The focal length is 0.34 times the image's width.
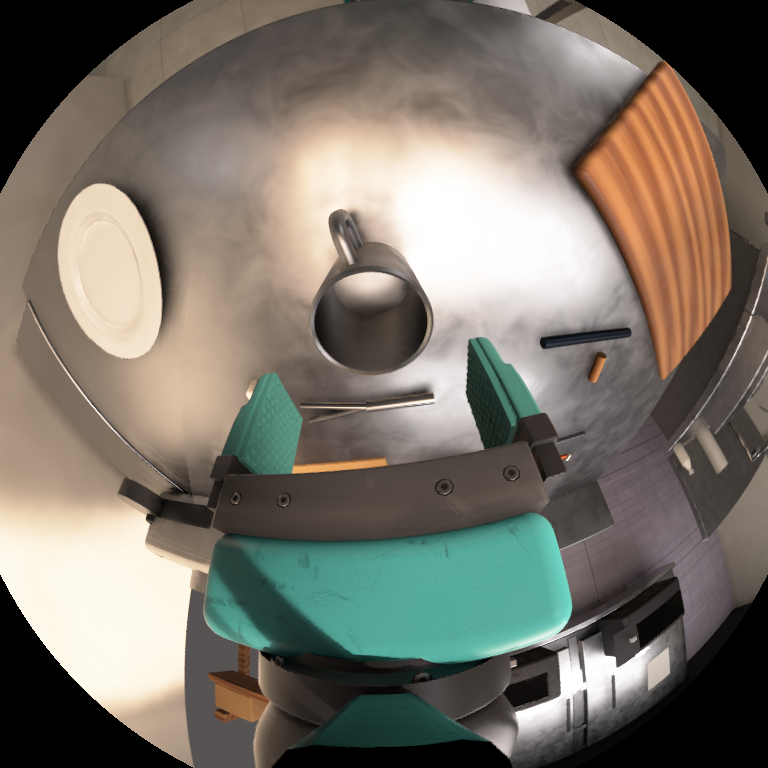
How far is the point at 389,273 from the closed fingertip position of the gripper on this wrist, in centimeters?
6.6

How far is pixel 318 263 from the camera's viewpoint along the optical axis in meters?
0.223

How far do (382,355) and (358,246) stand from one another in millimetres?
94

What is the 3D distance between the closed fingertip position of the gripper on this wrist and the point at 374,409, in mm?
210

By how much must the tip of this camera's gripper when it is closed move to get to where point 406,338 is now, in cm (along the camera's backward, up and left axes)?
(-7.3, 3.6, -2.3)

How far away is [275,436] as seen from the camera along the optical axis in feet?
0.368

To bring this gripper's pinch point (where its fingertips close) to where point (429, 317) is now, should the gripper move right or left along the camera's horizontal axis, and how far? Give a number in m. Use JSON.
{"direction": "right", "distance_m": 0.034}

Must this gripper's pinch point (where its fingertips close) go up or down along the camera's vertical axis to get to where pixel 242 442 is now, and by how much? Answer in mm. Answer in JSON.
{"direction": "down", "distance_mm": 23}

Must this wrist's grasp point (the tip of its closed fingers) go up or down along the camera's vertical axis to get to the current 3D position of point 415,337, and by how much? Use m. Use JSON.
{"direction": "up", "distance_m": 0.035}

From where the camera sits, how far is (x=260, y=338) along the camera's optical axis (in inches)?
10.82

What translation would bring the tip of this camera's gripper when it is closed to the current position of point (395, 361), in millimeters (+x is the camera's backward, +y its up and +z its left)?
(-64, 17, -13)

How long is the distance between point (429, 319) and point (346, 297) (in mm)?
112

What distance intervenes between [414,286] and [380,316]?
0.108 m

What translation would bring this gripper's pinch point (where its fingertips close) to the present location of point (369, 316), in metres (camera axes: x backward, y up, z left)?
(-0.124, 0.068, 0.010)

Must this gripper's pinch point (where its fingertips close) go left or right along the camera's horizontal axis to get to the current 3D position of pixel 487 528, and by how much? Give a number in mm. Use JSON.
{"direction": "right", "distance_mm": 28}

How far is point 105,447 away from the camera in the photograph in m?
0.450

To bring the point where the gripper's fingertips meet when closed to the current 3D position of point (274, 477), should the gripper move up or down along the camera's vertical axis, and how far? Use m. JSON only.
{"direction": "down", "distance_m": 0.028}

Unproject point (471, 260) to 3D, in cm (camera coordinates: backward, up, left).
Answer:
(-22.5, 12.2, -8.6)

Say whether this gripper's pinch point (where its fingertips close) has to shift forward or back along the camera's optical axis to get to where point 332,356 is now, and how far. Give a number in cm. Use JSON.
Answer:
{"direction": "forward", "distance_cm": 5.4}

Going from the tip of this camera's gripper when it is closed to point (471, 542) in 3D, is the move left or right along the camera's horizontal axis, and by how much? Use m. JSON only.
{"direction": "right", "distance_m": 0.024}
